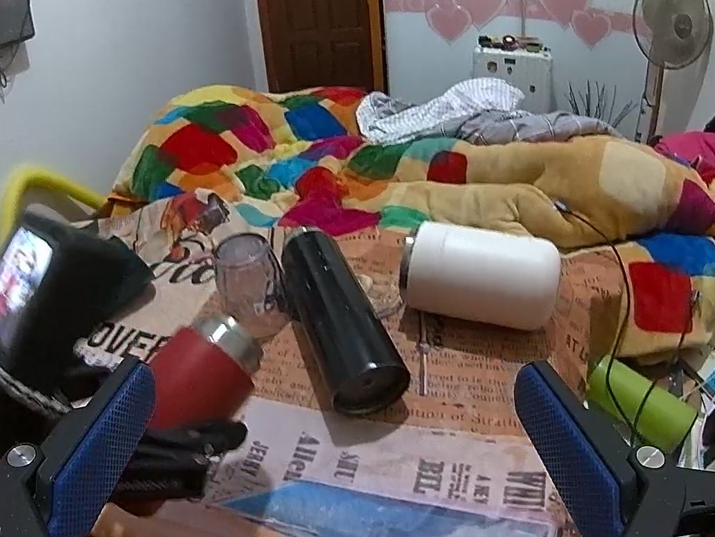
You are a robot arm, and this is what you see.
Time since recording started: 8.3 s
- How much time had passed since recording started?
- 8.3 seconds
- Checking: how far is the white flask near (483,276) from the black flask near (341,321)? Report lengths in inches.
- Around 4.9 in, point to point.
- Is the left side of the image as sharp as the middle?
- No, the things on the left look blurred compared with the middle.
- Check whether the width of the white flask near (483,276) is under 6 in. Return a boolean.
- True
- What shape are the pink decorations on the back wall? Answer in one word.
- Hearts
- Looking at the black flask near (341,321), how wide is it? Report lengths in inches.
- Approximately 2.3 in.
- In the actual world, the lime green bottle near (639,401) is how far from the red cup near (203,377)? Report lengths in inches.
- About 19.2 in.
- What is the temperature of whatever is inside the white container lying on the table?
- Can't tell from the photo.
